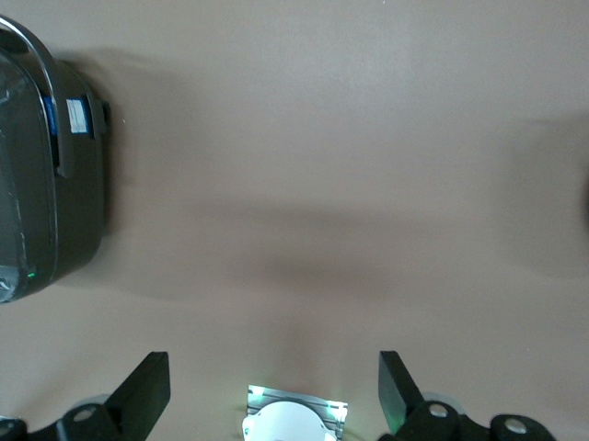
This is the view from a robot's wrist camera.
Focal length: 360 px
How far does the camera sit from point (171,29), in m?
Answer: 0.537
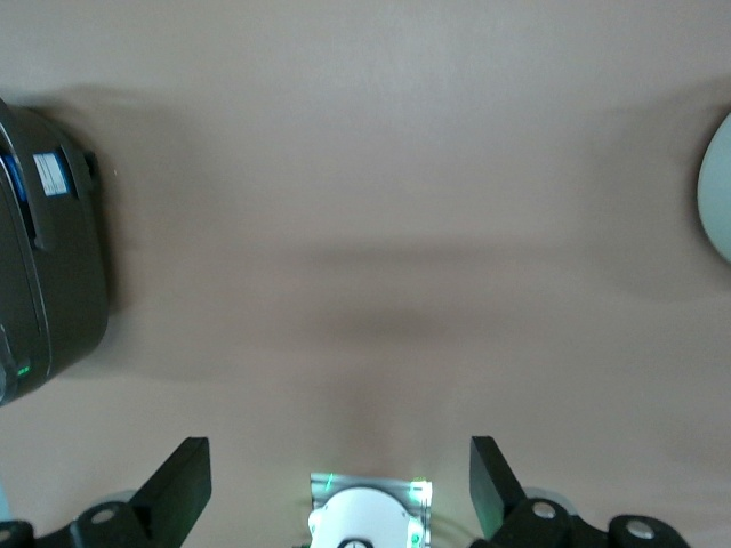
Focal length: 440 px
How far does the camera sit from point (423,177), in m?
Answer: 0.553
